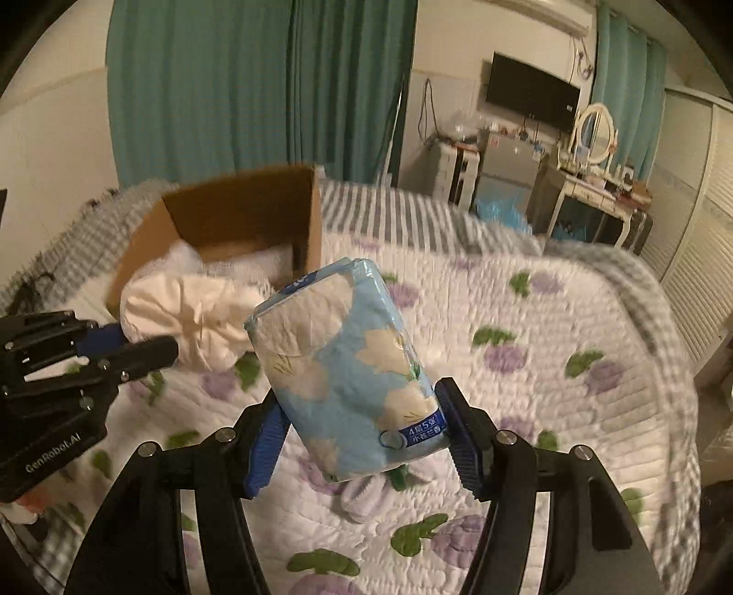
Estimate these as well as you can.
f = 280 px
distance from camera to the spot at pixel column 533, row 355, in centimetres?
26.0 cm
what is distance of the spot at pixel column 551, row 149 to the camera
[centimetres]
153.1 cm
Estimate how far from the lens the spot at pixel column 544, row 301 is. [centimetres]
29.4 cm
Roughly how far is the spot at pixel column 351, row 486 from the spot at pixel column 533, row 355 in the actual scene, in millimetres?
221 mm
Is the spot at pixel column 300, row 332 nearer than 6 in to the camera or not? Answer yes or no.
Yes
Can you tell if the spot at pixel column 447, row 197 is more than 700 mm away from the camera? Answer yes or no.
Yes
